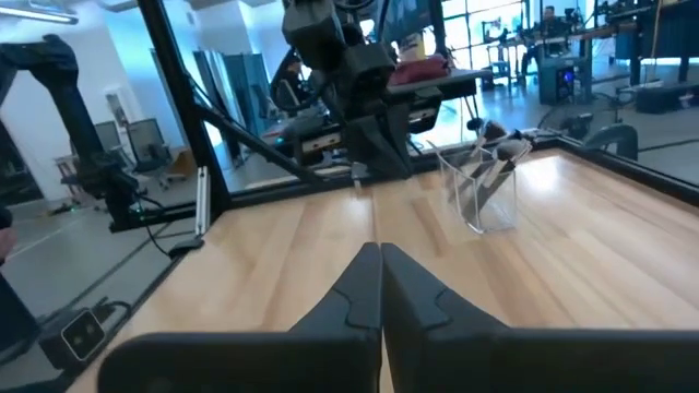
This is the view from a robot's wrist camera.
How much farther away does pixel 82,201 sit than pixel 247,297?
4.44 metres farther.
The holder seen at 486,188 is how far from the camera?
About 0.47 metres.
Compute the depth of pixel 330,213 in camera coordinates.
Maybe 0.65 metres.
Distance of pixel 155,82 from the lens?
Close to 4.79 metres.
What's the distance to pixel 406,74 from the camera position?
Somewhere near 1.10 metres.
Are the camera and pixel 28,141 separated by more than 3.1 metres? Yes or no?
Yes
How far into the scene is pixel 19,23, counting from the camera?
Depth: 4.13 metres.
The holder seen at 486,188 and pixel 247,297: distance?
Just about 0.34 metres.
